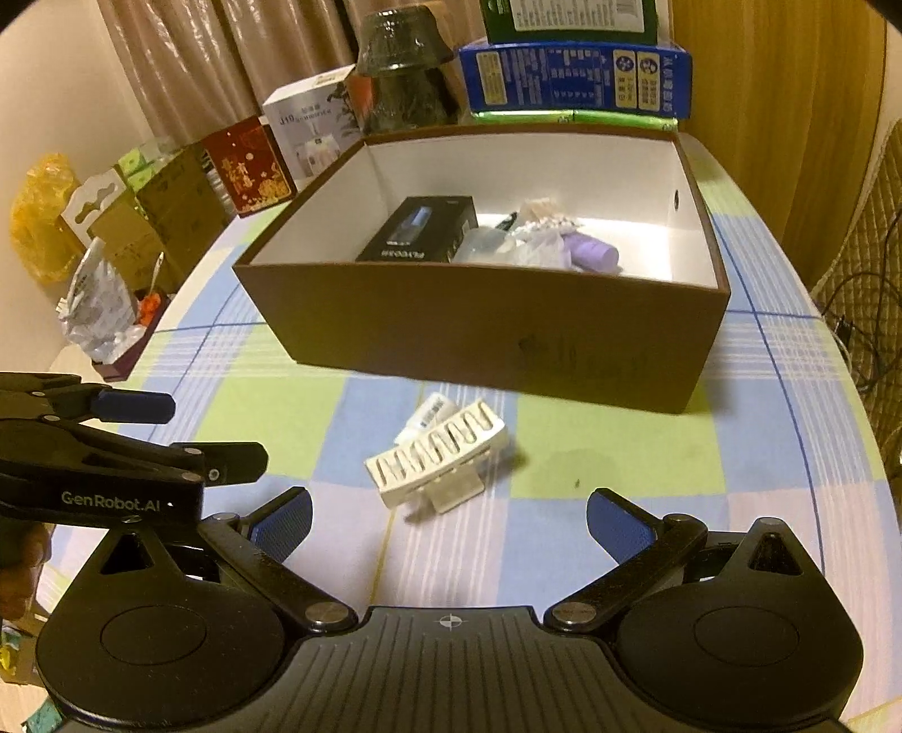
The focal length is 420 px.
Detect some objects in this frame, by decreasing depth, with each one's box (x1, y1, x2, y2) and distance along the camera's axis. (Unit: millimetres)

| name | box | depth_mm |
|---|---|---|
| brown cardboard box | [91, 147, 229, 294] | 1046 |
| clear plastic bag | [57, 238, 145, 364] | 897 |
| white product box | [263, 65, 362, 184] | 485 |
| black Flyco box | [357, 196, 477, 262] | 388 |
| purple bottle | [562, 232, 619, 273] | 351 |
| blue box | [459, 40, 692, 119] | 346 |
| brown cardboard box | [235, 125, 730, 412] | 225 |

